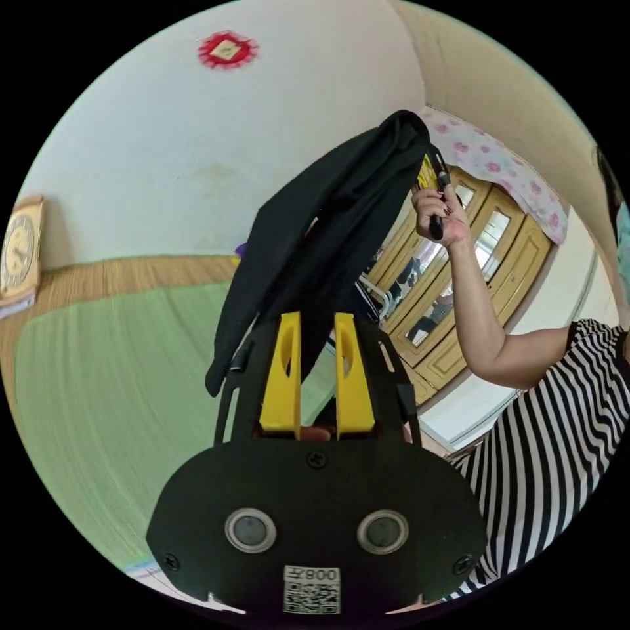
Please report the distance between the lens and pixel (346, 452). 49 mm
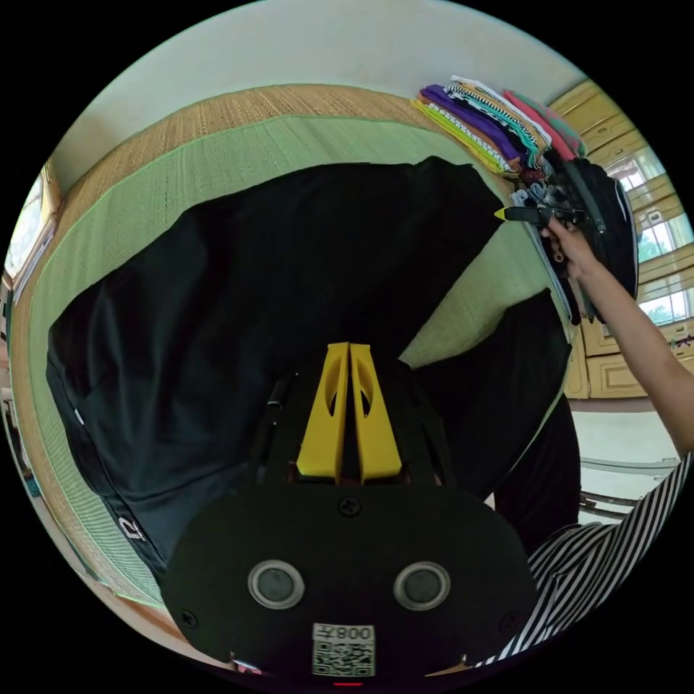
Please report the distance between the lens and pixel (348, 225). 187 mm
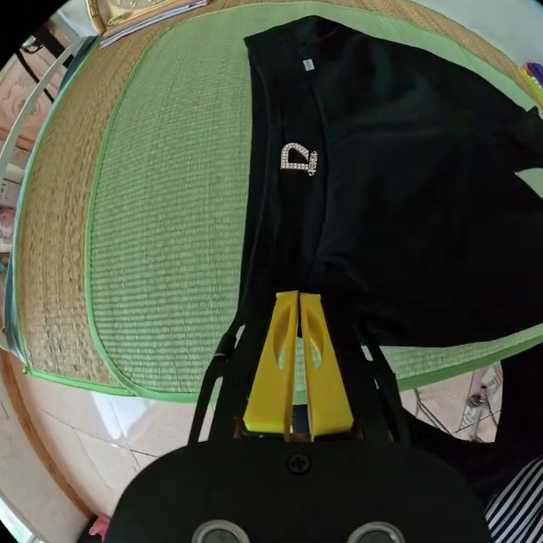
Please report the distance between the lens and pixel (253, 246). 193 mm
